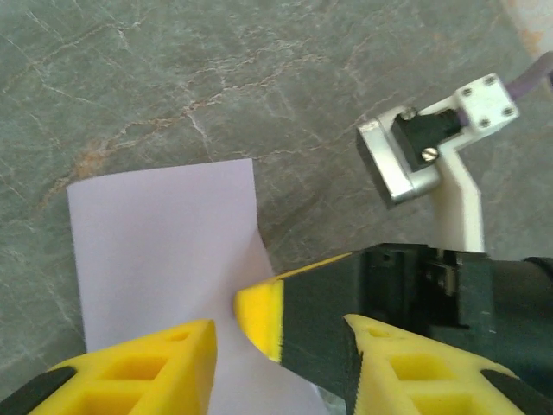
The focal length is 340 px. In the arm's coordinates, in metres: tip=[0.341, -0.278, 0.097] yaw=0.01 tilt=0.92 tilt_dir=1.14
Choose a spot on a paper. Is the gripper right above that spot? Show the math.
Paper: at (164, 251)
Spot straight below the gripper: (194, 334)
Gap right in the picture: about -0.019 m
Gap up in the picture: about 0.038 m
Picture right, in the arm's axes = (cos(yaw), sin(yaw)) = (cos(0.01), sin(0.01)) = (1.000, 0.010)
Picture up, in the arm's axes = (-sin(yaw), cos(yaw)) = (-0.010, 1.000)
Move = gap right * picture right + gap up * picture up = -0.019 * (1.000, 0.010) + 0.038 * (-0.010, 1.000) = (-0.019, 0.038) m
Goal = tip + move = (0.341, -0.278) + (-0.019, 0.038) = (0.322, -0.240) m
Length of the move = sqrt((-0.019)^2 + 0.038^2) = 0.042 m
Lined up (within 0.02 m)? 0.042 >= 0.02, so no
